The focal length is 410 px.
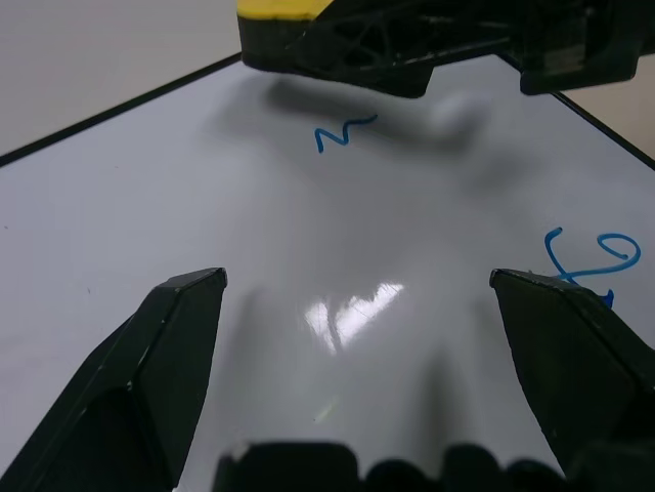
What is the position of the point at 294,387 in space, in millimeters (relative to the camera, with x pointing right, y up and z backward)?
(-10, -41, -118)

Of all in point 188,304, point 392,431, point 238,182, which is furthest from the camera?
point 238,182

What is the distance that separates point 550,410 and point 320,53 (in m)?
0.10

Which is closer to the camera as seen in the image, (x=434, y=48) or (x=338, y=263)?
(x=434, y=48)

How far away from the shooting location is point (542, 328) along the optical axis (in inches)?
3.19

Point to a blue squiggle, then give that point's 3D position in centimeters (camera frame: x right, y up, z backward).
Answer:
(345,133), at (0.8, 4.9, -17.3)

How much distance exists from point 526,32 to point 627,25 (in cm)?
2.0

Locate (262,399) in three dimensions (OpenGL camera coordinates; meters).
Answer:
(-0.019, -0.043, -0.115)

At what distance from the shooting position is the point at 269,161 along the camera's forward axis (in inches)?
6.34

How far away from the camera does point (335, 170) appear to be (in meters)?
0.16

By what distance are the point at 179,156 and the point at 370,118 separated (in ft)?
0.27

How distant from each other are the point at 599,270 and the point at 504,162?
0.186 ft

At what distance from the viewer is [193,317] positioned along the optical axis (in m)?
0.08

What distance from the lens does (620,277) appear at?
0.15 m

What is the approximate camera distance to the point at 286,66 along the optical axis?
0.13 m

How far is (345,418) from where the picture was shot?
115 mm

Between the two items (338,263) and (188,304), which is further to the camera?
(338,263)

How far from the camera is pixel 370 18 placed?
0.329 ft
